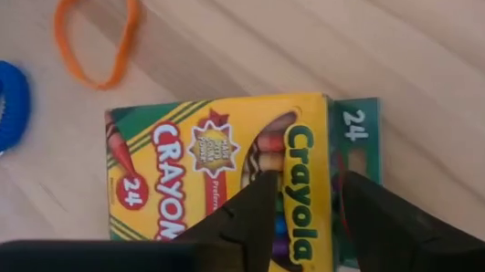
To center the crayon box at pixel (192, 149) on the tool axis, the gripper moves 47 mm left and 10 mm up.
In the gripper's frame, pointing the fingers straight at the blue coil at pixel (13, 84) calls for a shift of 172 mm left and 21 mm up.
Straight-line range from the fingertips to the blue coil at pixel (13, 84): 188 mm.
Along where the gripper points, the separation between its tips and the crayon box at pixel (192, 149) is 7 mm.
